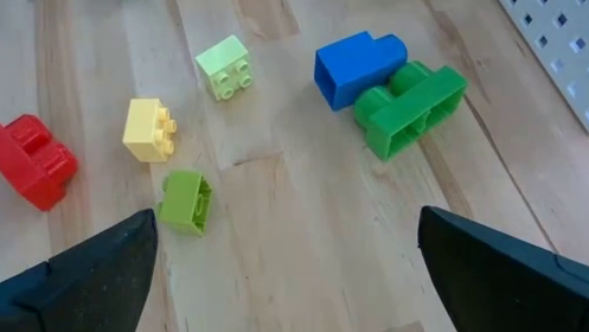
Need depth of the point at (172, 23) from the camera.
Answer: 308 mm
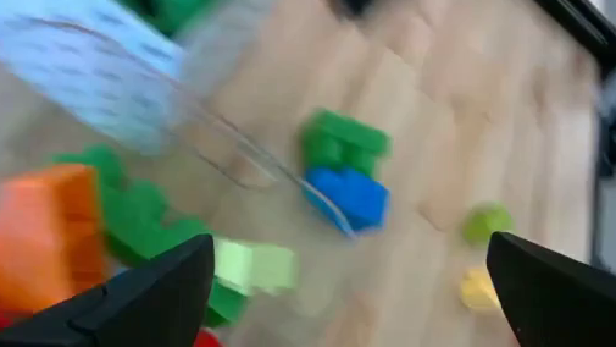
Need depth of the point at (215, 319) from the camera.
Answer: 206 mm
